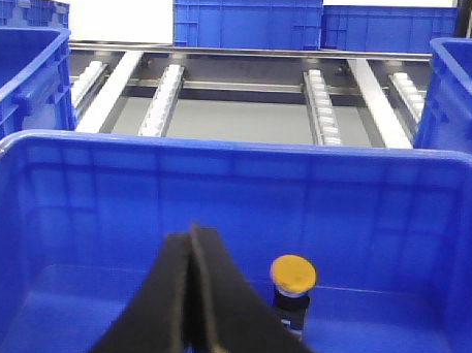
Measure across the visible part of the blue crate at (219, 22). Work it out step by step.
Real size ≈ 41.6 cm
Opposite edges: (173, 20), (320, 23)
Apparent size = √((320 − 173)² + (23 − 20)²) = 147 px
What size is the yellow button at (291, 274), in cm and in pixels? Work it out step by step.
Real size ≈ 3.7 cm
Opposite edges: (271, 274), (315, 274)
Apparent size = 315 − 271 = 44 px
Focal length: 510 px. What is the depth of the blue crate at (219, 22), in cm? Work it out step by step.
Distance from the camera = focal length × real size ÷ apparent size = 510 × 41.6 ÷ 147 = 144.3 cm
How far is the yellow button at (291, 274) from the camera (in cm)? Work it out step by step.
Distance from the camera = focal length × real size ÷ apparent size = 510 × 3.7 ÷ 44 = 42.9 cm
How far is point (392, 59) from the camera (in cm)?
108.4
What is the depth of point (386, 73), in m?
1.072
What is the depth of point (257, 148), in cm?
45.7
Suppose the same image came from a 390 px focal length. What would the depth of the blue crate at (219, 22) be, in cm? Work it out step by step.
Distance from the camera = focal length × real size ÷ apparent size = 390 × 41.6 ÷ 147 = 110.4 cm
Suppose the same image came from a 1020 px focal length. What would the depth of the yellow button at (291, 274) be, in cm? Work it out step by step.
Distance from the camera = focal length × real size ÷ apparent size = 1020 × 3.7 ÷ 44 = 85.8 cm
